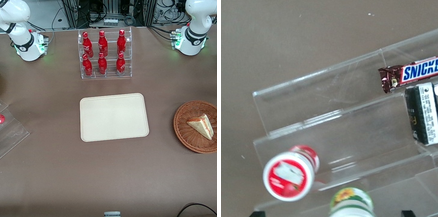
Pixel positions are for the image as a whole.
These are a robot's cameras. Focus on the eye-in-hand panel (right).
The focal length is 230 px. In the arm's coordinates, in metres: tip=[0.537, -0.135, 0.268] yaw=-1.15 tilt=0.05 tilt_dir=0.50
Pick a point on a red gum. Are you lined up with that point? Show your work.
Red gum: pixel (290, 172)
Spot straight below the gripper: (345, 150)
Error right in the image ≈ -0.057 m
Error up in the image ≈ 0.002 m
Image right, in the arm's axes = (cos(yaw), sin(yaw)) = (cos(-1.15), sin(-1.15)) = (0.408, -0.913)
Image up, in the arm's axes = (-sin(yaw), cos(yaw)) = (0.913, 0.408)
Move = error right × image right + error up × image up = -0.057 × (0.408, -0.913) + 0.002 × (0.913, 0.408) = (-0.021, 0.053) m
Target = tip + move = (0.537, -0.135) + (-0.021, 0.053) = (0.516, -0.082) m
Distance to move = √((-0.021)² + 0.053²) = 0.057 m
Lined up (within 0.02 m)? 0.057 ≥ 0.02, so no
